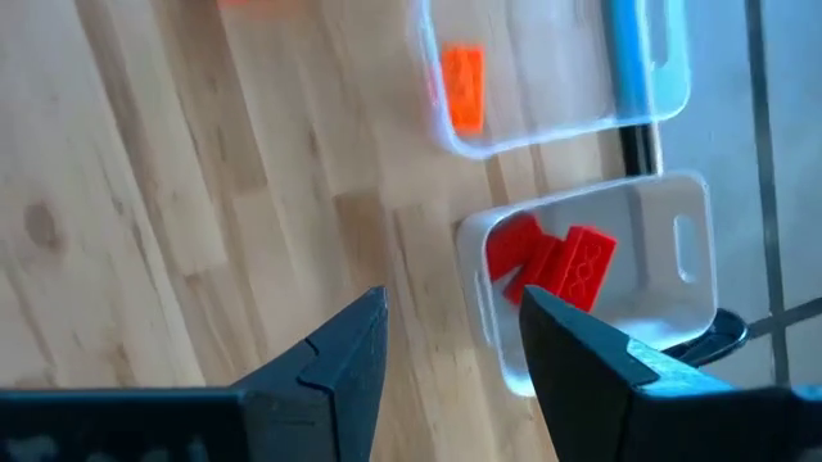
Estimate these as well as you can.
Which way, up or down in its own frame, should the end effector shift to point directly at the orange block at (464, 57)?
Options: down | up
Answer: up
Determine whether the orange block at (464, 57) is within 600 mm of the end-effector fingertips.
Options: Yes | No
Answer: Yes
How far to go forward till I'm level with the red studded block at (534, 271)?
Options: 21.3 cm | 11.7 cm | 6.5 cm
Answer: 21.3 cm
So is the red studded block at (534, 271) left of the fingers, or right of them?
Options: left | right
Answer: right
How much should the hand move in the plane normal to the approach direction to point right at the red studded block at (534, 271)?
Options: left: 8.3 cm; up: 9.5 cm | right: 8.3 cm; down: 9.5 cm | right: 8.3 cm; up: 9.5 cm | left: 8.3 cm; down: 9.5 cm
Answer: right: 8.3 cm; down: 9.5 cm
